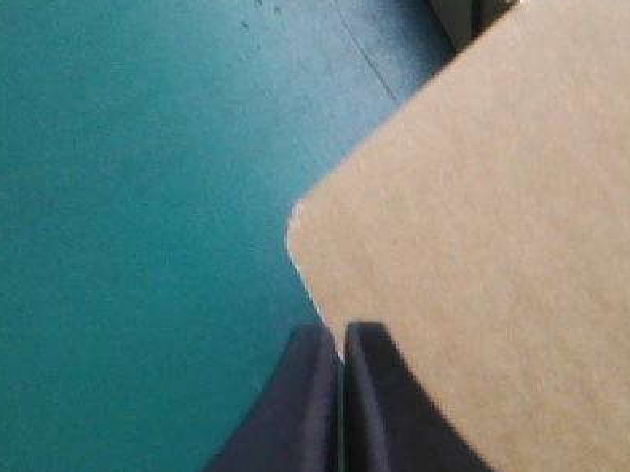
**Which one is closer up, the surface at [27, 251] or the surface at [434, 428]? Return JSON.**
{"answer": "surface at [434, 428]"}

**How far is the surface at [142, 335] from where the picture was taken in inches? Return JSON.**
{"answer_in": 12.9}

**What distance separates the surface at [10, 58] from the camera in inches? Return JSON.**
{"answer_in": 14.2}

